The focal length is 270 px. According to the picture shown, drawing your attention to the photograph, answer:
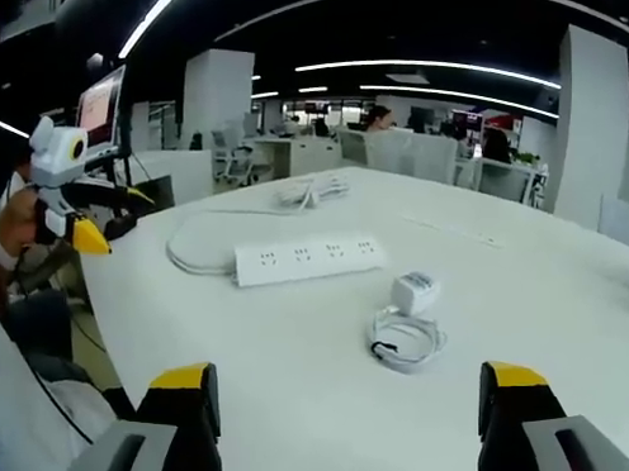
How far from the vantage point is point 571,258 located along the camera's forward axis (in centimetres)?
39.2

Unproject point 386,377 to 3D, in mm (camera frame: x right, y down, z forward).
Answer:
(59, 122, 200)

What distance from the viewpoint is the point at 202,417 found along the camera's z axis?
66 millimetres

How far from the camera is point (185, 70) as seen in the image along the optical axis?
4.31 metres

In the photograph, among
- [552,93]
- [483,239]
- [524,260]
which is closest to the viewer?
[524,260]

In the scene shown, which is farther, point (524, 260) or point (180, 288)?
point (524, 260)

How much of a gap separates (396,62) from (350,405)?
17.348 feet

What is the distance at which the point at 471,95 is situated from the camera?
3.98 meters

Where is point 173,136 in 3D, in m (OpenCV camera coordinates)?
(-2.918, -2.035, 4.655)

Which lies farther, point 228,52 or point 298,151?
point 228,52

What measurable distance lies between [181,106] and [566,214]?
640.9cm

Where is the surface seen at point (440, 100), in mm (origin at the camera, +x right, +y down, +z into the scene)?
(2367, -2714, 4356)

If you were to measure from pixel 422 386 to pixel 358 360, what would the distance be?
0.06m

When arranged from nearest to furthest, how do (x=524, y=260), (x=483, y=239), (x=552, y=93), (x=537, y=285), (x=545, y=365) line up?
(x=545, y=365) → (x=537, y=285) → (x=524, y=260) → (x=483, y=239) → (x=552, y=93)

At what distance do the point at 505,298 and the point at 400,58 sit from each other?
16.454ft

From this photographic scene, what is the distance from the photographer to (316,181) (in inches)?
27.11

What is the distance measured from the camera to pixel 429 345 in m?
0.23

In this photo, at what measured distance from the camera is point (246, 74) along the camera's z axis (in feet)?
14.50

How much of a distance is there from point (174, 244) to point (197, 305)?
207 millimetres

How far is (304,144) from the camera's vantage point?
3152mm

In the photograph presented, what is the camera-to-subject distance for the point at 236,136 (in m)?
3.89

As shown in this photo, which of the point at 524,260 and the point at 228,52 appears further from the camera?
the point at 228,52

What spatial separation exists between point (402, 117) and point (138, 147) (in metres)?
5.27
